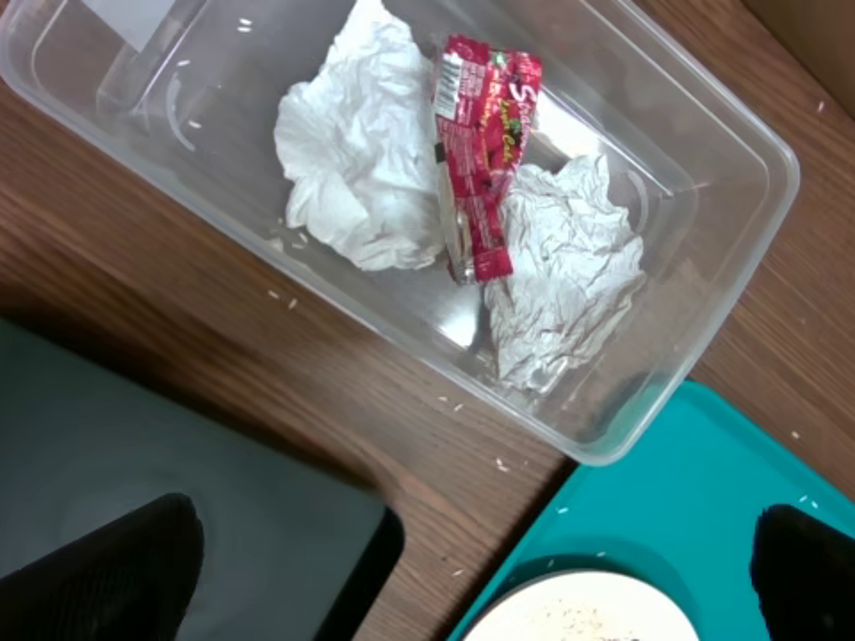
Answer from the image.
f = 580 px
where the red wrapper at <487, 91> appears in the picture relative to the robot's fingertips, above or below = above
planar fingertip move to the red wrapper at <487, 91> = 0.2 in to the right and 1.8 in up
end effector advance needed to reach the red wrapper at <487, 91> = 10.9 in
